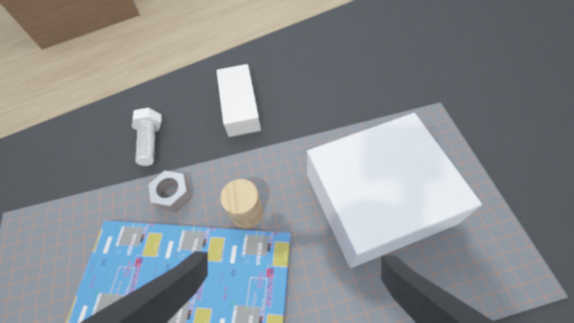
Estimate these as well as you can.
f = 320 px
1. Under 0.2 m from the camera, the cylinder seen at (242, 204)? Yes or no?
no
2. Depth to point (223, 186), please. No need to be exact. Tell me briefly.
Point (223, 186) lies at roughly 0.37 m from the camera.
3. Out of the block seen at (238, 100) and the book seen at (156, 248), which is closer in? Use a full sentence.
When the block seen at (238, 100) and the book seen at (156, 248) are compared by distance to the camera, the closer is the book.
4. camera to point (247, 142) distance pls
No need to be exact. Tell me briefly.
The camera is separated from point (247, 142) by 0.40 m.
